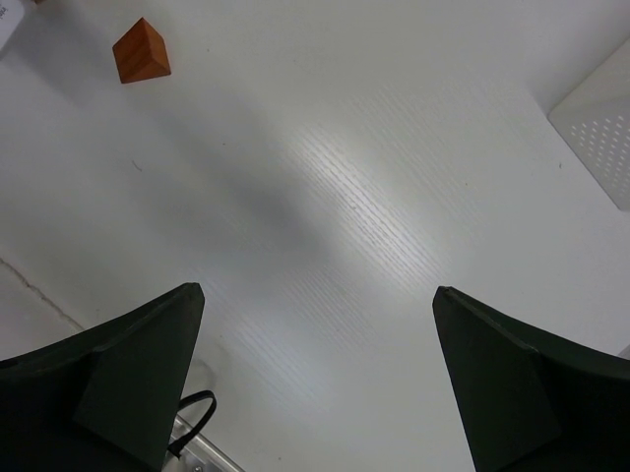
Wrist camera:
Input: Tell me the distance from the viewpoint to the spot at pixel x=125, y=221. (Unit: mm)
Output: Close to 328 millimeters.
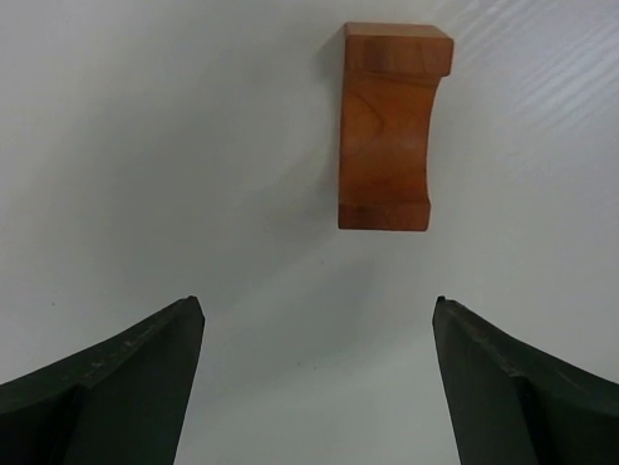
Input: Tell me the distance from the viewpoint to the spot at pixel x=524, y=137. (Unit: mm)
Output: Close to 172 millimeters.
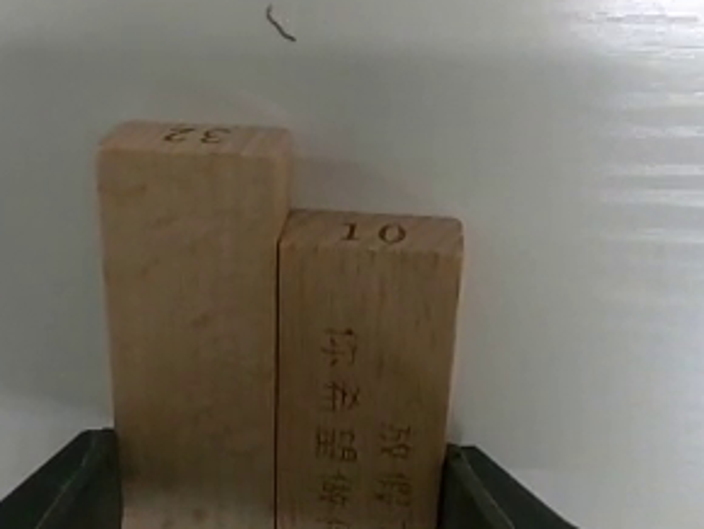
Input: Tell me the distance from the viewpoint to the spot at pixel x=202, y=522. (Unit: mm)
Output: Close to 142 millimeters.
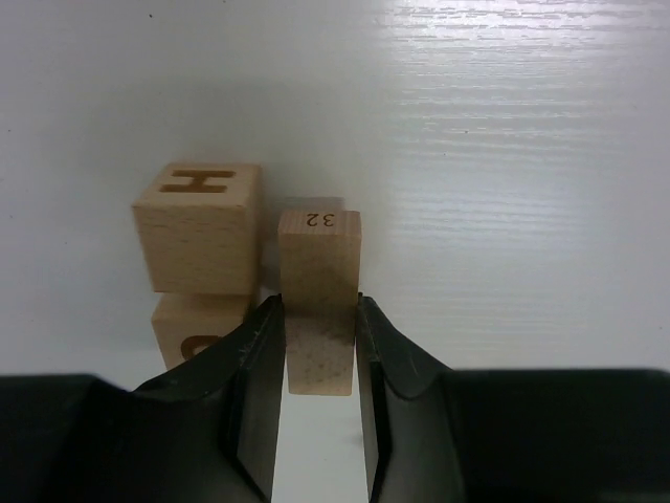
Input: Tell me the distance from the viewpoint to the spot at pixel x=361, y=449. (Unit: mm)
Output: Close to 217 millimeters.
